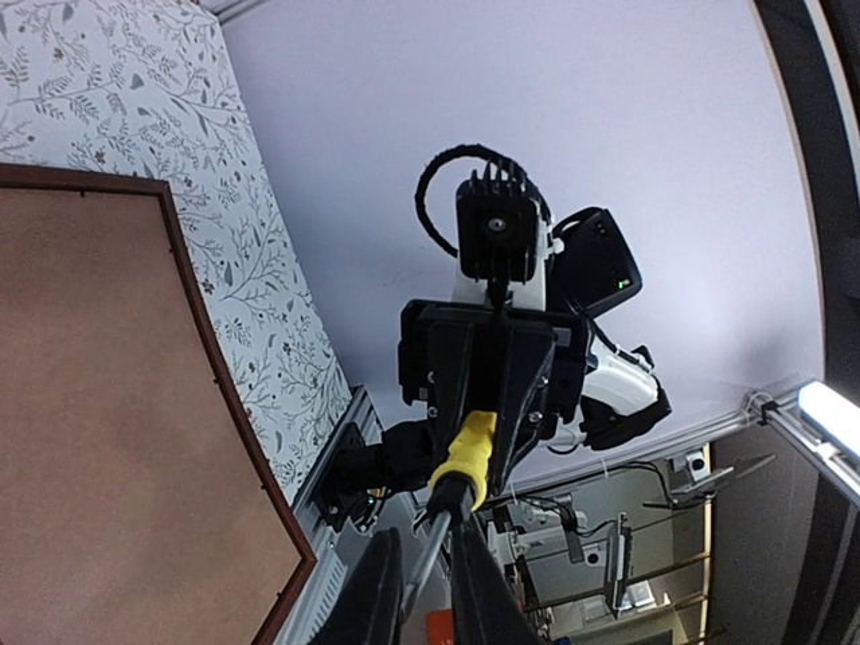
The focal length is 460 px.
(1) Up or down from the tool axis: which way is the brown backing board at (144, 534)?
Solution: In the gripper's own frame, pointing straight at the brown backing board at (144, 534) requires the gripper to move down.
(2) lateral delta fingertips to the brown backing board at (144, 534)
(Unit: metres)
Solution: 0.203 metres to the left to line up with the brown backing board at (144, 534).
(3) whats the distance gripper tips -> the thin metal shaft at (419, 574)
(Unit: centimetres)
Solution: About 2.0 centimetres.
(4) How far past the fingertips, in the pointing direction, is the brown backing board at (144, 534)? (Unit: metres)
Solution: Around 0.105 metres to go.
